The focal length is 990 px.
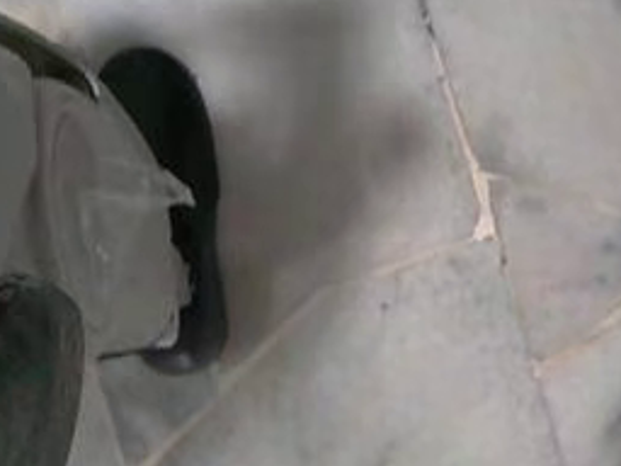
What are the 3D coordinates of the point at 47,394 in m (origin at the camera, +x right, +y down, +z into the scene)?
(-0.025, 0.015, 0.091)

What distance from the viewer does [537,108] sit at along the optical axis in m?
0.611

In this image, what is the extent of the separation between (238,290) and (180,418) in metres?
0.092

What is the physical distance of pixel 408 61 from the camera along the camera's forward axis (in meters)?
0.607

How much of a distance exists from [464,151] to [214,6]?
17.7cm

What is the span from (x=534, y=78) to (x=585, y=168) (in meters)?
0.065

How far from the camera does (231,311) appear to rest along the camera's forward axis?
2.044ft

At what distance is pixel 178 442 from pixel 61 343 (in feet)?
1.817

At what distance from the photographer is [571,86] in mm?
610

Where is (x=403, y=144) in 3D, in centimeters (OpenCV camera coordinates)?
(5.7, -5.4, 61.2)

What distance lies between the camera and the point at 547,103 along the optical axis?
0.610 m

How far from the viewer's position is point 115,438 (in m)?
0.632

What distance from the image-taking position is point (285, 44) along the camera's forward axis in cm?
60.4

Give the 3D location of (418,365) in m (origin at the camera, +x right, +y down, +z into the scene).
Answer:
(0.068, 0.085, 0.627)

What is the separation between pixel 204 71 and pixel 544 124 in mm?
213

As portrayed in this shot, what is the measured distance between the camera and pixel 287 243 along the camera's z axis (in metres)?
0.618

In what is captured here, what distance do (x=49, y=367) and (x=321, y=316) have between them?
1.752 feet

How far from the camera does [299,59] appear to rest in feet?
1.986
